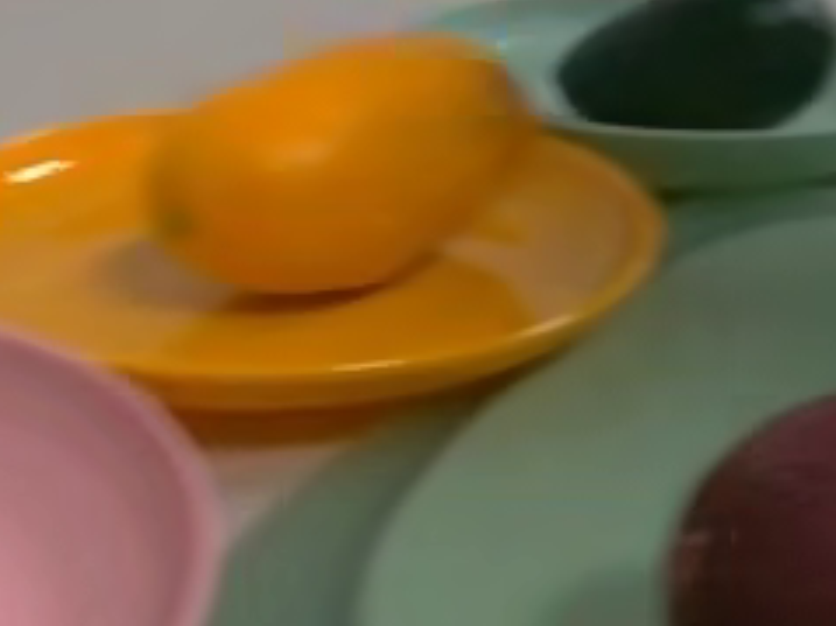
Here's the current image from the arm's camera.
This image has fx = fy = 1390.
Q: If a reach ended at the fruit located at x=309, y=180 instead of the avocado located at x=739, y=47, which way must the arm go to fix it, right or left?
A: Right
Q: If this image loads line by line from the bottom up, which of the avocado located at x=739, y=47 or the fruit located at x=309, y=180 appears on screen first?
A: The fruit
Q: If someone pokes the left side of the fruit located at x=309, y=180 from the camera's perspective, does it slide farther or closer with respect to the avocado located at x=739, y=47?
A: Closer
